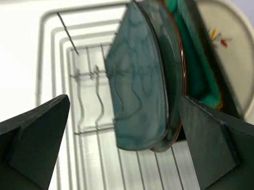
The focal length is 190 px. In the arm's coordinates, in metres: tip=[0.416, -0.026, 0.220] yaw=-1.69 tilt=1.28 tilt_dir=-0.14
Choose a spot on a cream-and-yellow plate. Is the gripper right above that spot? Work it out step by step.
Cream-and-yellow plate: at (235, 51)
Going straight down, the gripper lands at: (119, 133)
Error right in the image ~ 0.135 m
Error up in the image ~ 0.074 m
Image right, in the arm's axes = (cos(yaw), sin(yaw)) = (cos(-1.69), sin(-1.69)) = (-0.119, -0.993)
Image up, in the arm's axes = (-sin(yaw), cos(yaw)) = (0.993, -0.119)
Move = error right * image right + error up * image up = 0.135 * (-0.119, -0.993) + 0.074 * (0.993, -0.119) = (0.057, -0.143) m
Goal = tip + move = (0.416, -0.026) + (0.057, -0.143) = (0.473, -0.169) m
Distance to move = sqrt(0.057**2 + (-0.143)**2) = 0.154 m
Lined up (within 0.02 m)? 0.154 >= 0.02, so no
